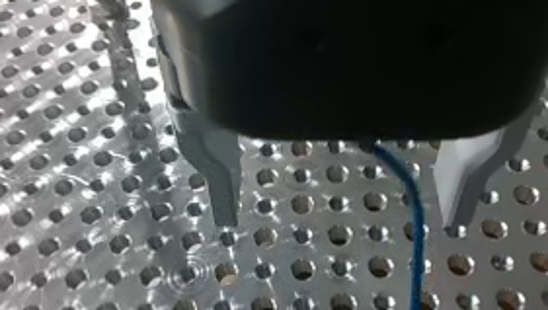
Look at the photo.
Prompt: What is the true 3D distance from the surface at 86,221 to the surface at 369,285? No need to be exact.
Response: 12 centimeters

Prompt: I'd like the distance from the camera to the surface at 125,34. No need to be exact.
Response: 30 centimeters

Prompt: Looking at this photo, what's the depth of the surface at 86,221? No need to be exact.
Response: 24 centimeters

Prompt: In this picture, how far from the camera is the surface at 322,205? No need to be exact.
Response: 23 centimeters

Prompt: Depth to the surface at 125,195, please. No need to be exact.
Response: 24 centimeters

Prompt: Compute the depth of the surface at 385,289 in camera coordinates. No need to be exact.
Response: 21 centimeters

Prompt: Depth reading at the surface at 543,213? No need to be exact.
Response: 22 centimeters

